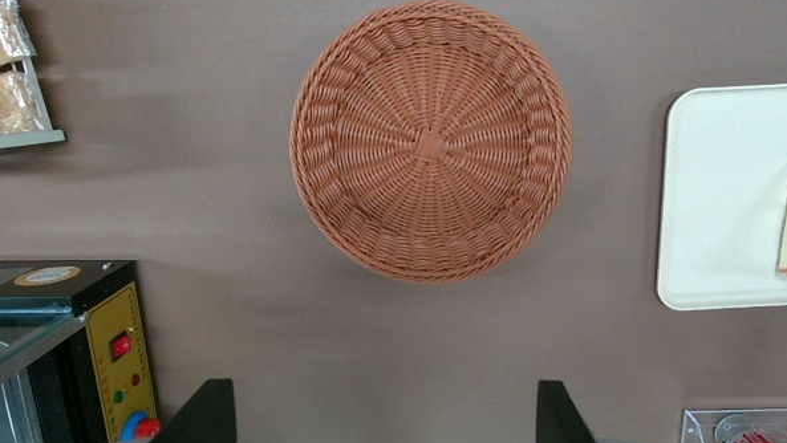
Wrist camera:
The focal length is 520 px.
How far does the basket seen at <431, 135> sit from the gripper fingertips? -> 439mm
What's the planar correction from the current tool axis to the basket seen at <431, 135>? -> right: 19mm, up: 80mm
